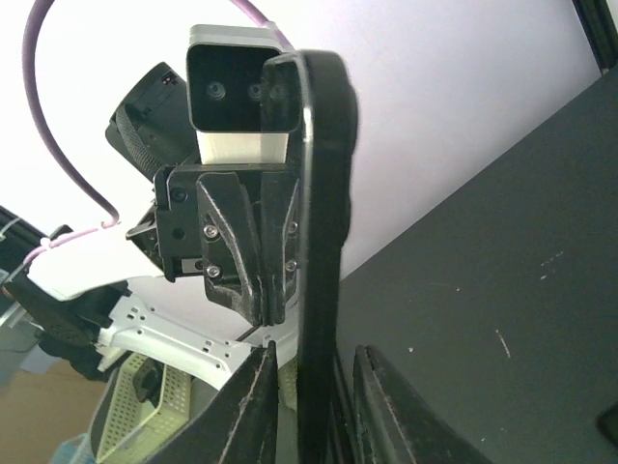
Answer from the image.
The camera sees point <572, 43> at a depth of 26.7 in.
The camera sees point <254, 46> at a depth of 6.3 in.
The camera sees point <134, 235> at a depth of 12.4 in.
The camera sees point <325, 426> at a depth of 3.3 in.
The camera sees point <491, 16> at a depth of 25.3 in.
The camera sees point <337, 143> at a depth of 2.5 in.
